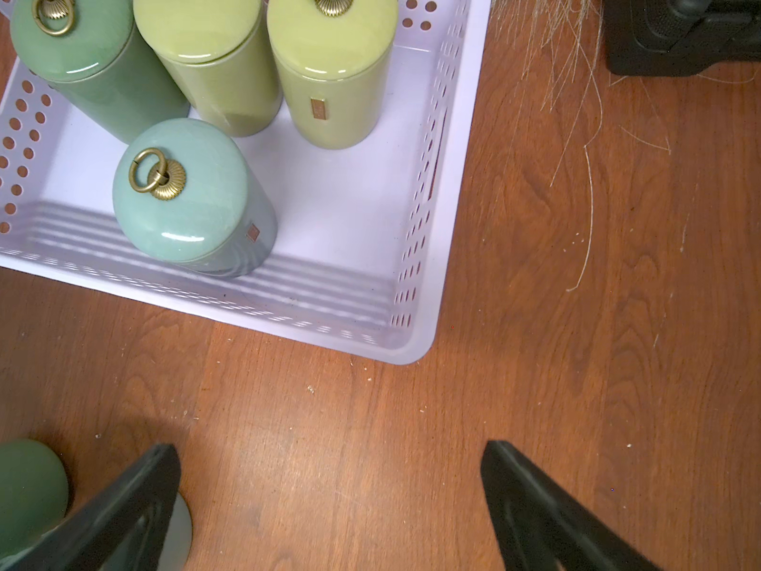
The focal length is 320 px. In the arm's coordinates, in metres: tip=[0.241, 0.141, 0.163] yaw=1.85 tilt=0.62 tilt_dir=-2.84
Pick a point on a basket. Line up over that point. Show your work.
Basket: at (3, 181)
Going straight down, the gripper lands at: (340, 384)
Error right in the image ≈ -0.259 m
Error up in the image ≈ 0.143 m
Image right, in the arm's axes = (cos(yaw), sin(yaw)) = (cos(1.85), sin(1.85)) = (-0.276, 0.961)
Image up, in the arm's axes = (-sin(yaw), cos(yaw)) = (-0.961, -0.276)
Move = error right × image right + error up × image up = -0.259 × (-0.276, 0.961) + 0.143 × (-0.961, -0.276) = (-0.066, -0.288) m
Goal = tip + move = (0.241, 0.141) + (-0.066, -0.288) = (0.175, -0.147) m
Distance to move = √((-0.066)² + (-0.288)²) = 0.295 m
Lined up before moving (within 0.02 m)? 0.295 ≥ 0.02, so no
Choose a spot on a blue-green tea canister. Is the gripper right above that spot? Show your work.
Blue-green tea canister: at (193, 209)
Going straight down, the gripper lands at: (340, 384)
Error right in the image ≈ -0.078 m
Error up in the image ≈ 0.097 m
Image right, in the arm's axes = (cos(yaw), sin(yaw)) = (cos(1.85), sin(1.85)) = (-0.276, 0.961)
Image up, in the arm's axes = (-sin(yaw), cos(yaw)) = (-0.961, -0.276)
Move = error right × image right + error up × image up = -0.078 × (-0.276, 0.961) + 0.097 × (-0.961, -0.276) = (-0.072, -0.102) m
Goal = tip + move = (0.241, 0.141) + (-0.072, -0.102) = (0.169, 0.039) m
Distance to move = √((-0.072)² + (-0.102)²) = 0.125 m
Lined up (within 0.02 m)? 0.125 ≥ 0.02, so no
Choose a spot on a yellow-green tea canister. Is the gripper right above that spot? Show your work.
Yellow-green tea canister: at (333, 38)
Going straight down, the gripper lands at: (340, 384)
Error right in the image ≈ -0.003 m
Error up in the image ≈ 0.191 m
Image right, in the arm's axes = (cos(yaw), sin(yaw)) = (cos(1.85), sin(1.85)) = (-0.276, 0.961)
Image up, in the arm's axes = (-sin(yaw), cos(yaw)) = (-0.961, -0.276)
Move = error right × image right + error up × image up = -0.003 × (-0.276, 0.961) + 0.191 × (-0.961, -0.276) = (-0.183, -0.056) m
Goal = tip + move = (0.241, 0.141) + (-0.183, -0.056) = (0.058, 0.085) m
Distance to move = √((-0.183)² + (-0.056)²) = 0.191 m
Lined up (within 0.02 m)? 0.191 ≥ 0.02, so no
